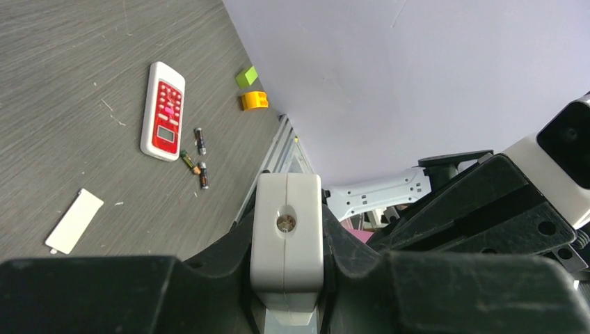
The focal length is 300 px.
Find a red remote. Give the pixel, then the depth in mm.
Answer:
(161, 112), 399 mm

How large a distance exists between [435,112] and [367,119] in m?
0.16

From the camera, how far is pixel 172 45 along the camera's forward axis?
46.1 centimetres

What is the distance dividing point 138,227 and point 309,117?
0.53 metres

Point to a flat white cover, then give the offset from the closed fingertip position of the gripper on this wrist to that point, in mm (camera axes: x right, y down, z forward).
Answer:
[74, 220], offset (-215, 34, 145)

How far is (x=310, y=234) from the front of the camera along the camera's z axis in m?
0.08

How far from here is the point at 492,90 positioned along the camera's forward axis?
0.65 m

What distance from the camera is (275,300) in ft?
0.29

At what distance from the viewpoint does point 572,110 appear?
16.6cm

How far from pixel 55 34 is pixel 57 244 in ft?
0.70

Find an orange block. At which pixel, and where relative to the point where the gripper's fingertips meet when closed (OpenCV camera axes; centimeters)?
(254, 101), offset (-7.9, -15.2, 45.4)

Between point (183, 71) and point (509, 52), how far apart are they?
0.62 metres

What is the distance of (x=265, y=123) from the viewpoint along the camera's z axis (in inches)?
27.61

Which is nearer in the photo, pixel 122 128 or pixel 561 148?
pixel 561 148

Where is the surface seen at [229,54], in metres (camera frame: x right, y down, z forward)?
(-0.132, -0.227, 0.602)

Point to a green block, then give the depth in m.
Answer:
(247, 76), 0.612 m

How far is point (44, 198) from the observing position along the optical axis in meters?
0.28

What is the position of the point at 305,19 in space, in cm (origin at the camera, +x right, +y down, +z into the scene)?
(2.3, -31.2, 62.7)

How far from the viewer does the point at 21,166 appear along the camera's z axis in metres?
0.26

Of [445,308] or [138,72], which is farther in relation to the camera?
[138,72]

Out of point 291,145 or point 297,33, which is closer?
point 297,33

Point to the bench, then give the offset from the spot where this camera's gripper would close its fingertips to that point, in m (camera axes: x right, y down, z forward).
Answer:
(63, 62), offset (-0.238, -0.127, 0.160)
